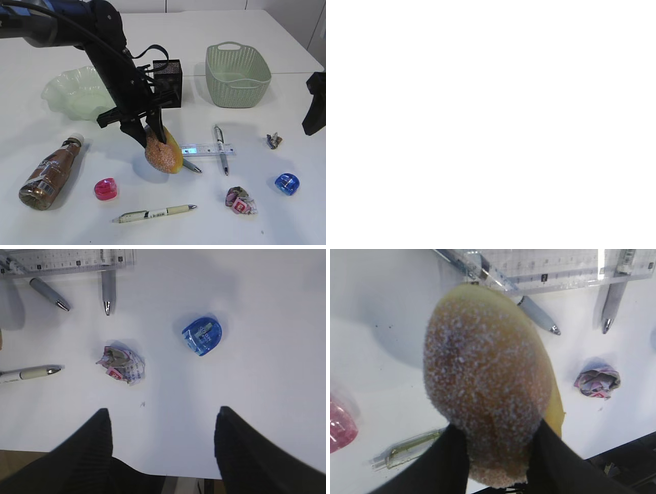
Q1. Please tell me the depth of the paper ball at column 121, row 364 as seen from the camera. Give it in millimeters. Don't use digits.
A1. Two hundred ninety millimetres.

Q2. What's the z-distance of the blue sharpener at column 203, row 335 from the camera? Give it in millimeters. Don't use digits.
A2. Two hundred seventy millimetres.

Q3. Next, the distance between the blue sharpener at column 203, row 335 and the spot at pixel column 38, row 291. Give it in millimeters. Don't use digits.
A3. Two hundred seven millimetres.

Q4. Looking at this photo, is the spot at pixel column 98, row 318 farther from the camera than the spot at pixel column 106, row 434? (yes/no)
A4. Yes.

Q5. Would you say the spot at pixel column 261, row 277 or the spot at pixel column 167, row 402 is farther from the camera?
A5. The spot at pixel column 167, row 402.

